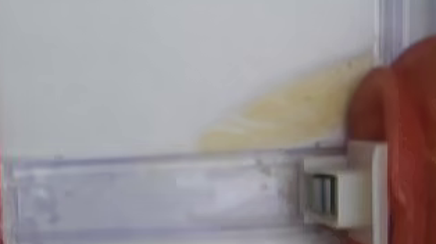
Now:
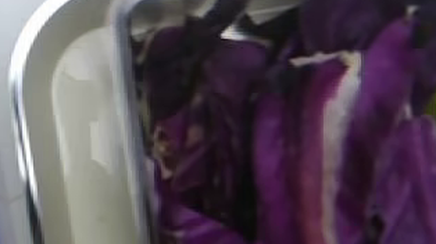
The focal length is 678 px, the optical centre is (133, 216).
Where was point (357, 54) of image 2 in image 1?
out of view
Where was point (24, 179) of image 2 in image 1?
out of view
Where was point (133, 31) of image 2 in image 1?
out of view
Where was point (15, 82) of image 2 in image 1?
out of view
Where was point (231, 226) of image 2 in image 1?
out of view
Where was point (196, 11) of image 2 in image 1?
out of view
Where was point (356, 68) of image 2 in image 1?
out of view
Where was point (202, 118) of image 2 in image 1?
out of view
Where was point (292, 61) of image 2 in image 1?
out of view
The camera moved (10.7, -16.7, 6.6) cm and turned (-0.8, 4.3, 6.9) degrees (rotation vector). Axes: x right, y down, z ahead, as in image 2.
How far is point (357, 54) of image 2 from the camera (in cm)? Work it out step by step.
Same point in image 1: out of view, so can't triangulate
Depth by eye ≈ 16.8 cm
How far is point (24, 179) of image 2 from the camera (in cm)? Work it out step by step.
Same point in image 1: out of view, so can't triangulate
Depth by eye ≈ 19.3 cm
